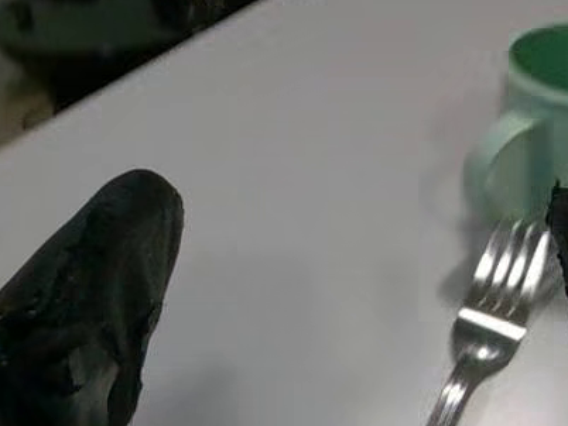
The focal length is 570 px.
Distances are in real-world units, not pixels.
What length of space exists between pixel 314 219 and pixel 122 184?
7.81 inches

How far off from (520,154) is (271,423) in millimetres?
138

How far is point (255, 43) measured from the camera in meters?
0.459

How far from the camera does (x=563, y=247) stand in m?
0.092

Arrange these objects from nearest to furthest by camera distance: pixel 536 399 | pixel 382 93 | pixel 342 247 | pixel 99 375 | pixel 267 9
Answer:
pixel 99 375 → pixel 536 399 → pixel 342 247 → pixel 382 93 → pixel 267 9

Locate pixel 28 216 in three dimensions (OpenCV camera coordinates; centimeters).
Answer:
(-13.7, 0.1, 32.2)

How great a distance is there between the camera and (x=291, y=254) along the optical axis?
0.273 m

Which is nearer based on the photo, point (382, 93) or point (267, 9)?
point (382, 93)

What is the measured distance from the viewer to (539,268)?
22.6 centimetres

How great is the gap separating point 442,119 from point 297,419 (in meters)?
0.203

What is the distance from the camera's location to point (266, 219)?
29.3cm

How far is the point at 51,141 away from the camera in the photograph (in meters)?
0.379

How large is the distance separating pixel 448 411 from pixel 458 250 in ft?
0.258

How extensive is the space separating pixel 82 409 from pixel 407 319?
0.601 ft

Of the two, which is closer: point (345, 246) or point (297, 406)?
point (297, 406)

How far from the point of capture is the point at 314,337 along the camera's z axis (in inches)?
9.30

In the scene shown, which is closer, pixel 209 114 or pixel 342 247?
pixel 342 247

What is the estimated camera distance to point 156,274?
89 millimetres

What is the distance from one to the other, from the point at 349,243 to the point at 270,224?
42 mm

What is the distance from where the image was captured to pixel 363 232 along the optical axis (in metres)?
0.278

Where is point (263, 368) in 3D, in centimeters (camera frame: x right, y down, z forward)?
(-0.7, 6.0, 22.9)

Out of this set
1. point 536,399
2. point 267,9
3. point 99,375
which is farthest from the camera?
point 267,9

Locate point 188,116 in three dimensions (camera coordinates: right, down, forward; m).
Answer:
(-0.063, -0.064, 0.382)
